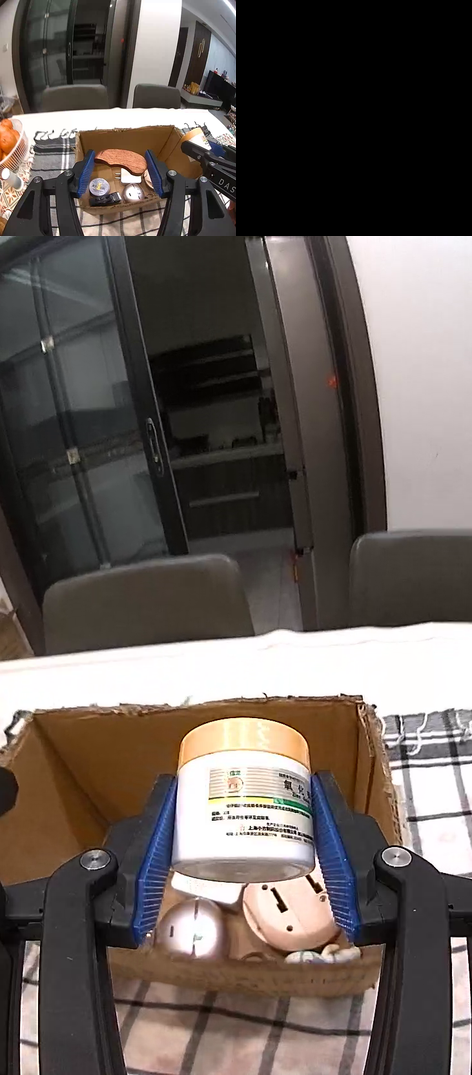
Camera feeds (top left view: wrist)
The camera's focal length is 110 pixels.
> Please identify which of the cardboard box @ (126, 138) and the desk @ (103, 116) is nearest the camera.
The closer one is the cardboard box.
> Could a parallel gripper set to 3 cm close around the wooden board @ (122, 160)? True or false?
True.
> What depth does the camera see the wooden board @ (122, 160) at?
The camera is 10.8 cm from the wooden board @ (122, 160).
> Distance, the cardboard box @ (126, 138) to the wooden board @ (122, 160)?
roughly 13.9 cm
